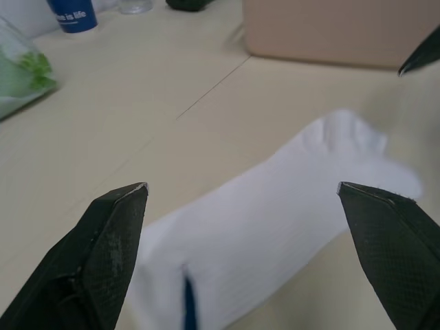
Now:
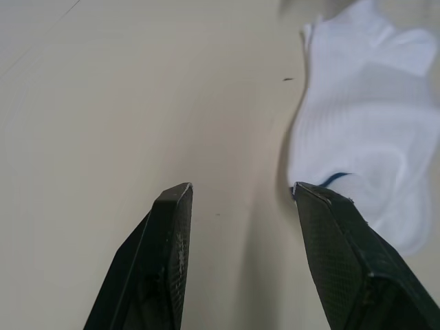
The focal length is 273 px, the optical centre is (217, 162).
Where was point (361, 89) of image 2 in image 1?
out of view
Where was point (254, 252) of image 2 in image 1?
out of view
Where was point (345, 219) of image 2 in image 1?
on the gripper
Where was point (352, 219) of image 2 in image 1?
on the gripper
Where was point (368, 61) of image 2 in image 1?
out of view
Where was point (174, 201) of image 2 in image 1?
on the gripper
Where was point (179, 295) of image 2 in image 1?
on the gripper
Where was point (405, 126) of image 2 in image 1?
out of view
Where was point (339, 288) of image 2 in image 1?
on the gripper
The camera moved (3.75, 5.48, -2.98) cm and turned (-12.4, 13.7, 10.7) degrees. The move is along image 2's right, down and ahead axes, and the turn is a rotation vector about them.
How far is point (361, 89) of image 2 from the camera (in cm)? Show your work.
Same point in image 1: out of view, so can't triangulate
Depth ≈ 20.6 cm
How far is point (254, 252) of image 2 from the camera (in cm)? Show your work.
Same point in image 1: out of view, so can't triangulate
Depth ≈ 14.5 cm
